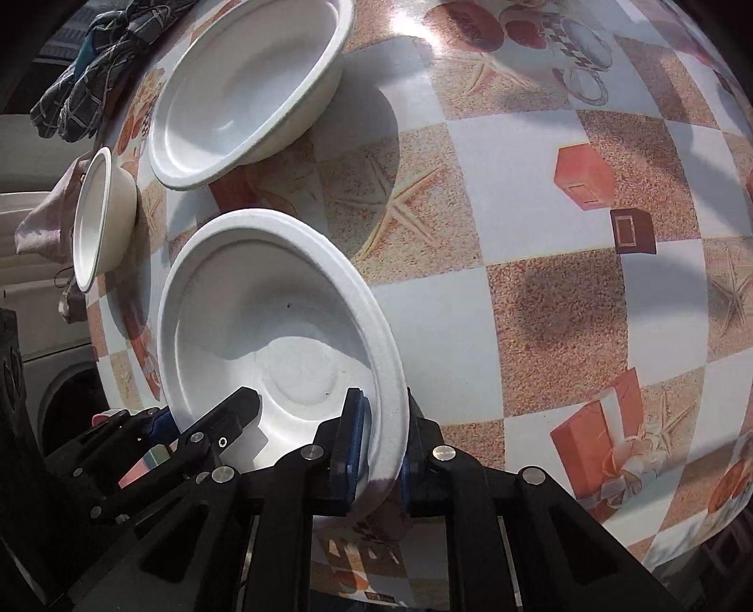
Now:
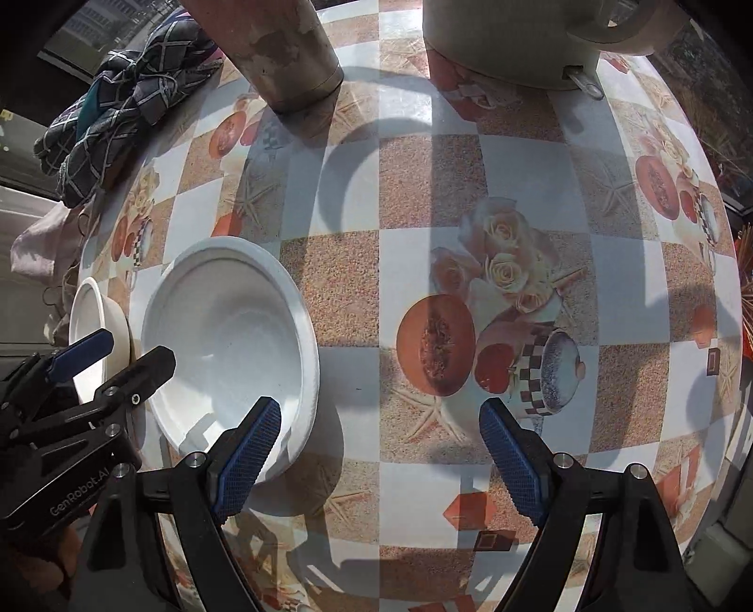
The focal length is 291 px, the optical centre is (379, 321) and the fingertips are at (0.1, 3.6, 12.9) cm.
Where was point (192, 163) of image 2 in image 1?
[197, 39]
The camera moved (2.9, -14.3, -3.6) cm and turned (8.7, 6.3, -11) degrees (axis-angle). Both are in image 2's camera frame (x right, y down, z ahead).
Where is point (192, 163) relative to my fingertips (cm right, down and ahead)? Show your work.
Same point in image 1: (197, 39)
Lens distortion: too large to triangulate
Estimated depth ~ 19.6 cm
Right of the camera ~ -17.0 cm
Down from the camera ~ -14.5 cm
From the fingertips = (right, down, depth) - fingertips = (-17.0, -14.5, 19.6) - (0.1, 3.6, 12.9) = (-17.1, -18.1, 6.7) cm
Would the fingertips close on that exact spot? no
